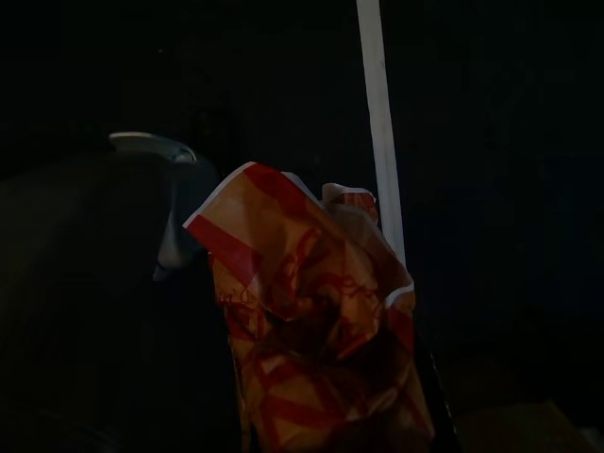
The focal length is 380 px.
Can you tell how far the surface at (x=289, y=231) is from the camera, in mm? 75 mm
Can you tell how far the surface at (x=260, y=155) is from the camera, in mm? 598 mm
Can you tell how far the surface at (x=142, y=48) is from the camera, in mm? 562 mm
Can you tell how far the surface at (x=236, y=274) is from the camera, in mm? 77 mm
